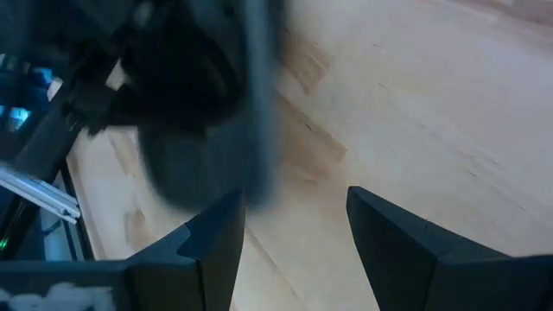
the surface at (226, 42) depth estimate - 212 mm
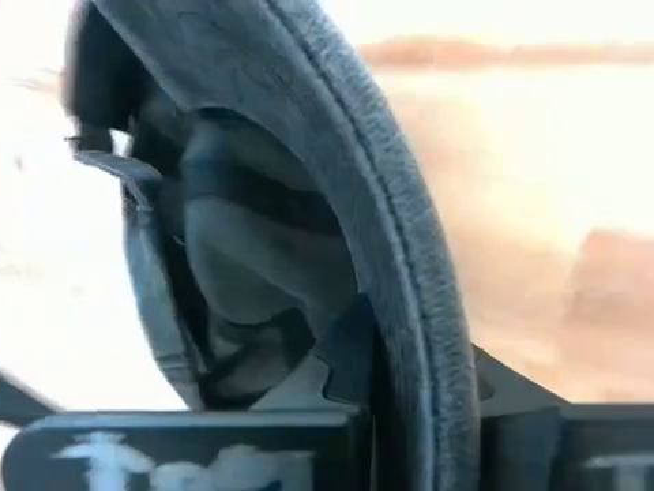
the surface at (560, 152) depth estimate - 130 mm
